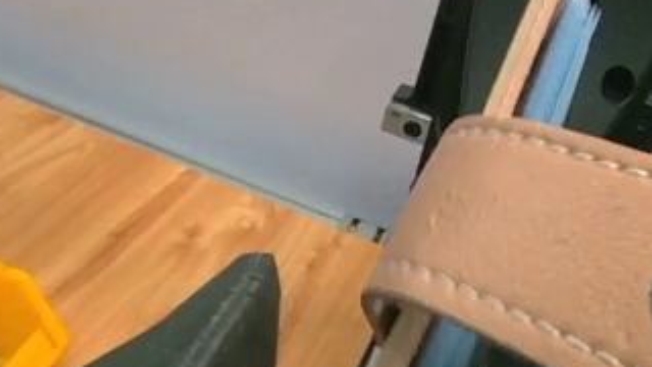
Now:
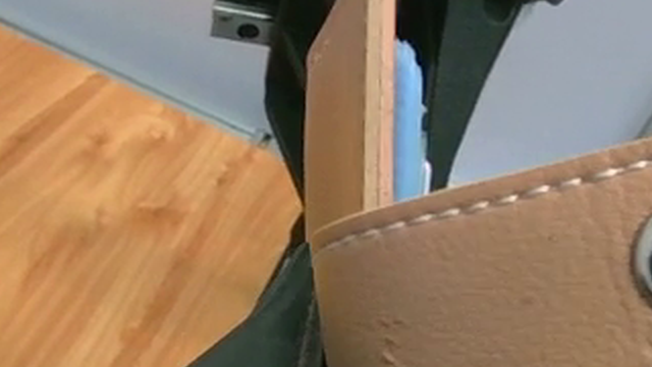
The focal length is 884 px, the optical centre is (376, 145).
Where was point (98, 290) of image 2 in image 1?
out of view
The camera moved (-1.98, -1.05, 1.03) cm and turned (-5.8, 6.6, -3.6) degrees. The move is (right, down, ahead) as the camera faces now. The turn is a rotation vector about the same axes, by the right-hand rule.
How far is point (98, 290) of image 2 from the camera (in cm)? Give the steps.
Same point in image 1: out of view, so can't triangulate
Depth ≈ 69.0 cm
